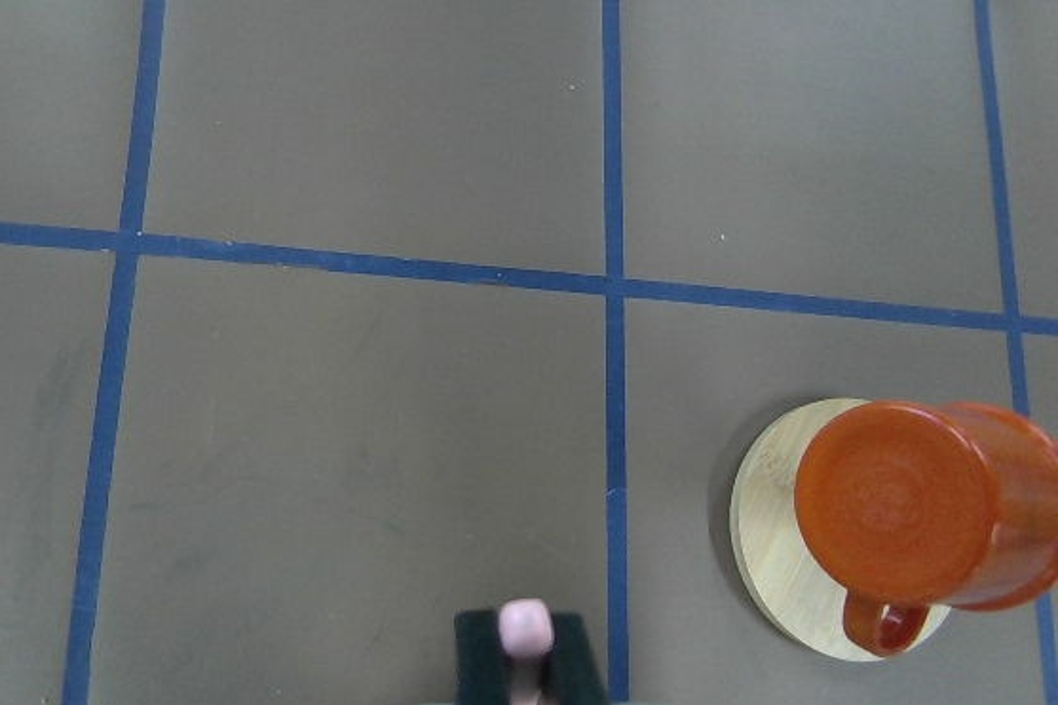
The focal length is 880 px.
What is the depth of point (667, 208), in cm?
46.4
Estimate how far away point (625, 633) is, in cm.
41.6
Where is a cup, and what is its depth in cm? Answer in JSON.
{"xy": [925, 502], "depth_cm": 27.8}
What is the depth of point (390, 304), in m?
0.425
